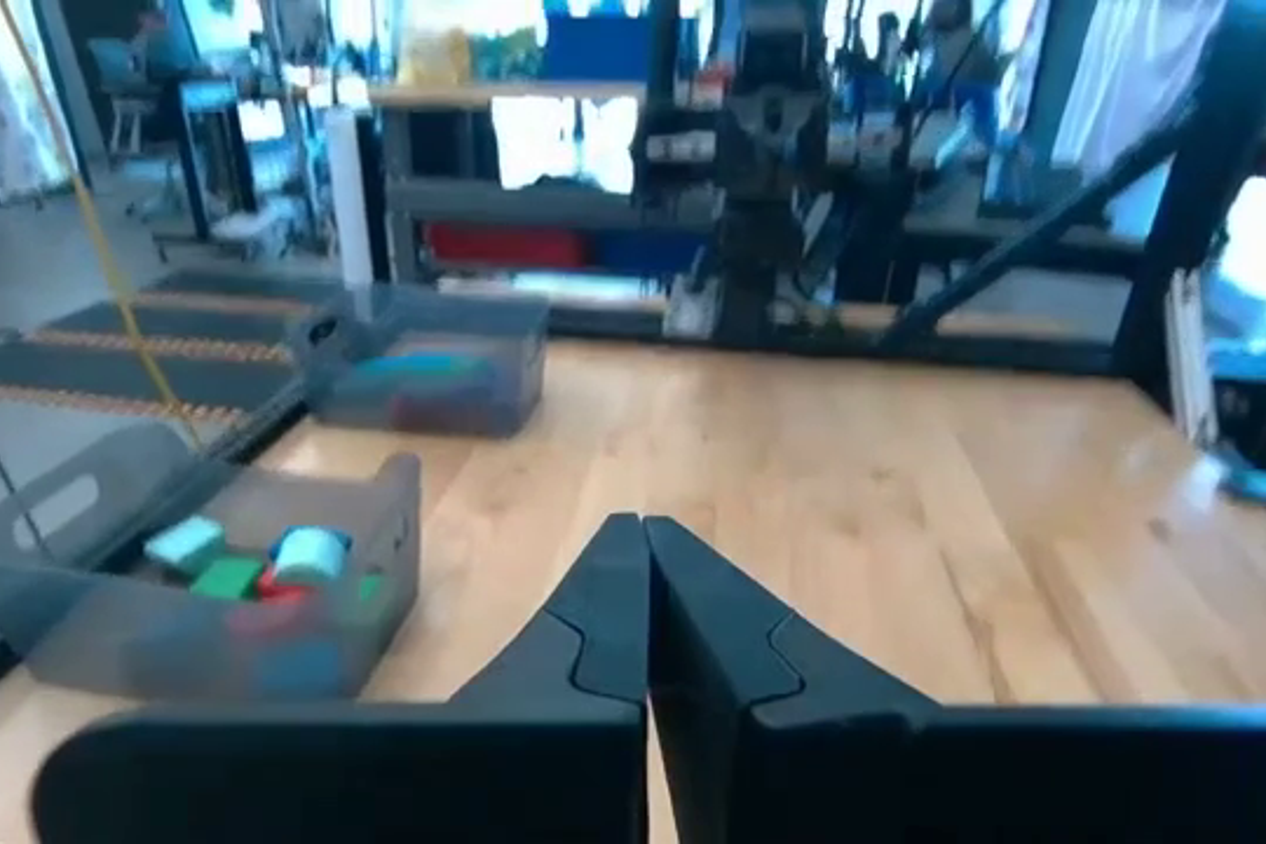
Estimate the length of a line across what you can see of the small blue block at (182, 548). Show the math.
True span ≈ 3.9 cm
Edges: (165, 566), (212, 520)
Apparent span = √((212 − 165)² + (566 − 520)²) = 66 px
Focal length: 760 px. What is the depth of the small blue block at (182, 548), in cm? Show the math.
Depth = focal length × true span / apparent span = 760 × 3.9 / 66 = 44.9 cm
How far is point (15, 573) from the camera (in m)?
0.337
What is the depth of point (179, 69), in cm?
392.8
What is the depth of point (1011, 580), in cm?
44.8
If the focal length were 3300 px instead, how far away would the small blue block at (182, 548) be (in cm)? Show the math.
Depth = focal length × true span / apparent span = 3300 × 3.9 / 66 = 195.0 cm
